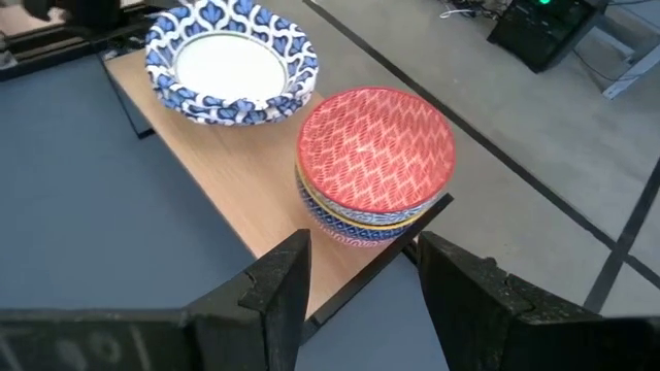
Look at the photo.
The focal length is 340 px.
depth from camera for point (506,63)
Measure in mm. 2119 millimetres
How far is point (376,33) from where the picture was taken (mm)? 2058 millimetres
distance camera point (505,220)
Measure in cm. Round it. 150 centimetres
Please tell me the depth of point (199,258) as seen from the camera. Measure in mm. 472 millimetres
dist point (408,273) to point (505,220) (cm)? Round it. 119 centimetres
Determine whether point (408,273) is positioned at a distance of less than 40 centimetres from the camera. No
